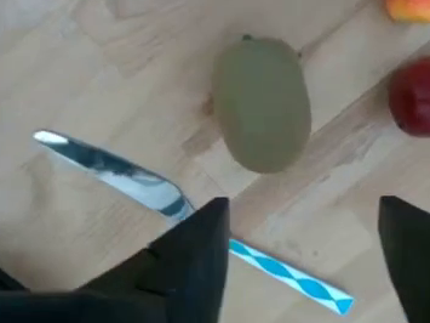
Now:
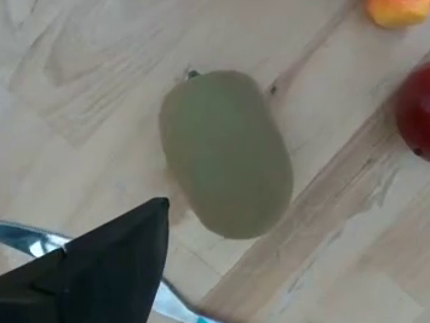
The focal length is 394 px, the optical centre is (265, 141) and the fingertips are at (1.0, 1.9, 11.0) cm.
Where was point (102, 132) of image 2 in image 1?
[151, 68]
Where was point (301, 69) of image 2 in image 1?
[323, 42]
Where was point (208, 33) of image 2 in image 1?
out of view
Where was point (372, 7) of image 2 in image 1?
[391, 5]
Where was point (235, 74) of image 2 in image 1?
[282, 44]
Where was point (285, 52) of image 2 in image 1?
[314, 26]
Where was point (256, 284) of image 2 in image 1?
[256, 208]
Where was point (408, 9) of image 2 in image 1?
[420, 13]
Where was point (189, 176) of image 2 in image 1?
[235, 119]
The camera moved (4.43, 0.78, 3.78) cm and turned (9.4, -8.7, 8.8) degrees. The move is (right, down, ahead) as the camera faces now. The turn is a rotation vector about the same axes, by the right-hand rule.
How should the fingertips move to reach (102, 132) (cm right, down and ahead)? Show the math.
Match in image 1: (151, 68)
Lens distortion: small
Corrected for the turn = (151, 68) rotated by (-9.4, 8.7, -8.8) degrees = (210, 148)
Parallax in x = 210 − 102 = 108 px
Pixels from centre = 210 − 265 = -55 px
Depth = (focal length × move right − pixels from centre × move ahead) ÷ parallax = (394 × 4.43 − (-55) × 3.78) ÷ 108 = (1745.42 − (-207.9)) ÷ 108 = 1953.32 ÷ 108 = 18.1 cm
Right of the camera = (x − centre x) × depth ÷ focal length = (102 − 265) × 18.1 ÷ 394 = -7.5 cm
Down from the camera = (y − centre y) × depth ÷ focal length = (132 − 141) × 18.1 ÷ 394 = -0.4 cm
Offset = (right, down, depth) − fingertips = (-7.5, -0.4, 18.1) − (1.0, 1.9, 11.0) = (-8.5, -2.3, 7.1) cm
Between the fingers? no
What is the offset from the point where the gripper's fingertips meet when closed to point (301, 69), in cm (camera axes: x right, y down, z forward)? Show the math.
Match in image 1: (323, 42)
Lens distortion: small
Corrected for the turn = (323, 42) rotated by (-9.4, 8.7, -8.8) degrees = (372, 94)
Parallax in x = 372 − 301 = 71 px
Pixels from centre = 372 − 265 = 107 px
Depth = (focal length × move right − pixels from centre × move ahead) ÷ parallax = (394 × 4.43 − 107 × 3.78) ÷ 71 = (1745.42 − 404.46) ÷ 71 = 1340.96 ÷ 71 = 18.9 cm
Right of the camera = (x − centre x) × depth ÷ focal length = (301 − 265) × 18.9 ÷ 394 = 1.7 cm
Down from the camera = (y − centre y) × depth ÷ focal length = (69 − 141) × 18.9 ÷ 394 = -3.5 cm
Offset = (right, down, depth) − fingertips = (1.7, -3.5, 18.9) − (1.0, 1.9, 11.0) = (0.7, -5.4, 7.9) cm
Between the fingers? no
